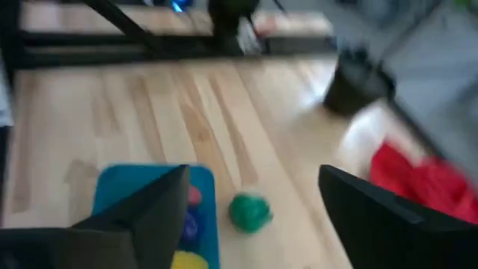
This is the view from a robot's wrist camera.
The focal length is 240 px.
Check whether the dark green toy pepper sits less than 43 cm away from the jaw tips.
yes
